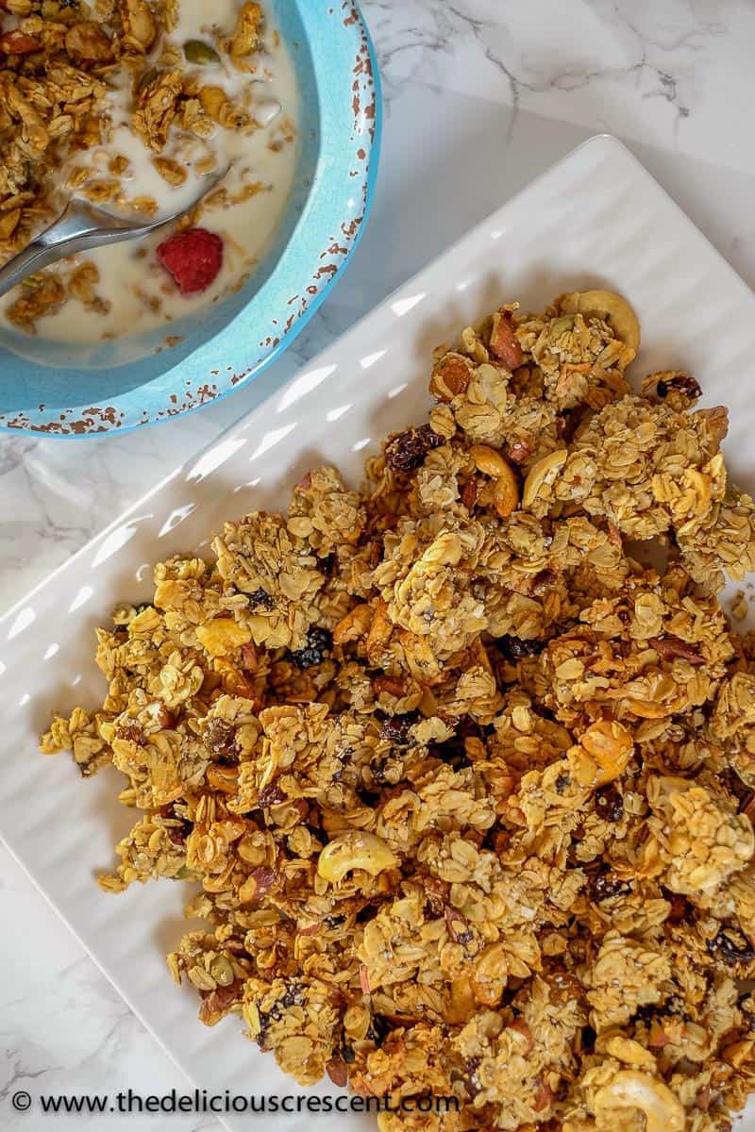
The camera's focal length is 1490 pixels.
> Measure the raspberry @ (x=192, y=258) to the cashew nut @ (x=606, y=311), straight line. Give it in cm. Roughly is fine.
Approx. 12 centimetres
> Measure the spot at (x=112, y=396) to the spot at (x=35, y=493), straight line. Give it in cm. Roughly is fine.
Approx. 6 centimetres
> Measure the spot at (x=469, y=820) to the spot at (x=502, y=83), straight line. Give it in cm. Roughly is fine.
Approx. 23 centimetres
> The raspberry is how far from the camera in cm? Roughly is fine.
Approx. 44 centimetres
> depth of the cashew nut @ (x=606, y=311)
Give it in cm. Roughly is fine.
Approx. 43 centimetres
> distance camera the spot at (x=35, y=493)
Give it in cm. Roughly is fine.
Approx. 48 centimetres
> i need the depth for the spot at (x=502, y=83)
Give it in cm. Roughly is fine.
Approx. 47 centimetres
